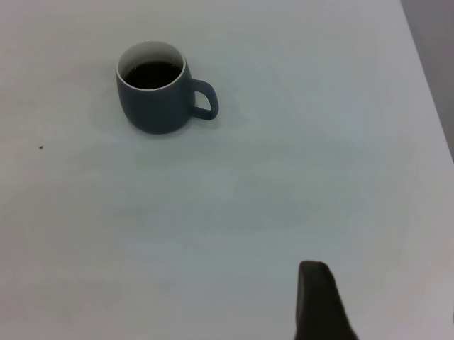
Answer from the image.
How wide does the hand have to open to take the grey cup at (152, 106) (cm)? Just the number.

9.0

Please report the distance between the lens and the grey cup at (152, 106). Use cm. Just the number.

50.8

